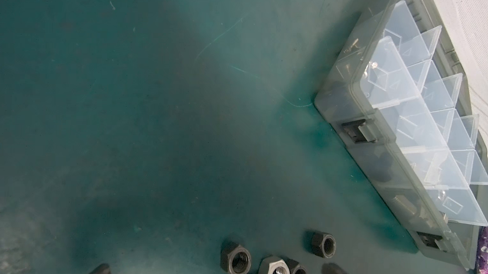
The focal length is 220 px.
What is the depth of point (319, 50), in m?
0.242
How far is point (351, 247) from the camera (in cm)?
23.9
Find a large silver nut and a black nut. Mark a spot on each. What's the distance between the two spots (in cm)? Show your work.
Large silver nut: pixel (274, 273), depth ≈ 18.4 cm
Black nut: pixel (235, 258), depth ≈ 16.7 cm
Difference in the image plane ≈ 3.9 cm
Depth difference = 18.4 − 16.7 = 1.7 cm
Total distance = √(difference in the image plane² + depth difference²) = √(3.9² + 1.7²) = 4.3 cm
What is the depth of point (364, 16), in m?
0.268
